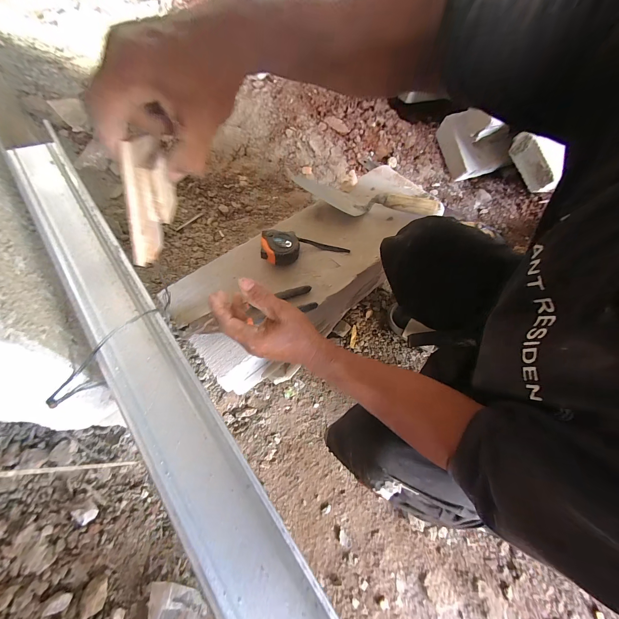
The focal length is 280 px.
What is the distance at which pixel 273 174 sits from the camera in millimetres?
943

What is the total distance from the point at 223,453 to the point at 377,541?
1.417 feet

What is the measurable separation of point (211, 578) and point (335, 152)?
106.0 centimetres

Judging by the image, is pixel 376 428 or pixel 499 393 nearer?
pixel 499 393

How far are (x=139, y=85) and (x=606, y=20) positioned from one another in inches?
11.84

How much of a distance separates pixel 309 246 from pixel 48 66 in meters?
1.513

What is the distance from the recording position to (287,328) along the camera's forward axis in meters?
0.305

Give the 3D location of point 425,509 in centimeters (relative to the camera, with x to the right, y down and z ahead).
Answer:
(13.7, 23.6, 32.8)

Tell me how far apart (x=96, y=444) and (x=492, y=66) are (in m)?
0.786

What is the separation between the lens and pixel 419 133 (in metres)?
0.933

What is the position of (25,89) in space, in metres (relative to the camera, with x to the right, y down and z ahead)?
(-1.084, -0.838, 1.060)

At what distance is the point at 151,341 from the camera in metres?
0.340

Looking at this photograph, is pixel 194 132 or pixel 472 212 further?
pixel 472 212

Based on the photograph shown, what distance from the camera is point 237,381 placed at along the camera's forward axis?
493mm

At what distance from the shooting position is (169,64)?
17.6 cm

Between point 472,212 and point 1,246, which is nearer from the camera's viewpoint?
point 1,246

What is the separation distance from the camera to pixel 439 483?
325 mm

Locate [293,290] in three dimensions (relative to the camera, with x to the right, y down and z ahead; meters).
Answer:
(-0.027, -0.033, 0.484)

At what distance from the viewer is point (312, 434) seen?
59.8 centimetres

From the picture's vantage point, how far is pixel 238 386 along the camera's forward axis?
0.501 meters

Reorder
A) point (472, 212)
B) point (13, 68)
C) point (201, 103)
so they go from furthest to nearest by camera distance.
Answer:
point (13, 68) > point (472, 212) > point (201, 103)

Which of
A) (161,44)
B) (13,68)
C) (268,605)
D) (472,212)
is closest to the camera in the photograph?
(161,44)

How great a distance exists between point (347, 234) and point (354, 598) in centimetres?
66.1
